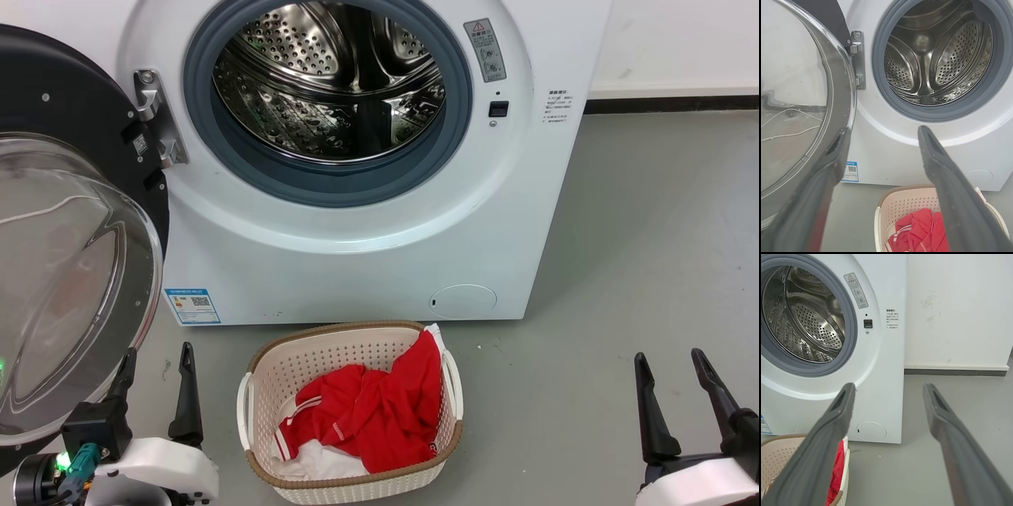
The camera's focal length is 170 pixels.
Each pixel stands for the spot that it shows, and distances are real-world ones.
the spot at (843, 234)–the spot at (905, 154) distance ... 32.0 centimeters
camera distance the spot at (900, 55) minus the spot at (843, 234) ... 21.6 centimeters
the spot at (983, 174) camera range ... 59.8 centimeters
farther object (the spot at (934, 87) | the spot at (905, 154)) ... the spot at (934, 87)
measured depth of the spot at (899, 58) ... 77.4 centimeters
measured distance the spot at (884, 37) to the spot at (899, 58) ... 39.5 centimeters
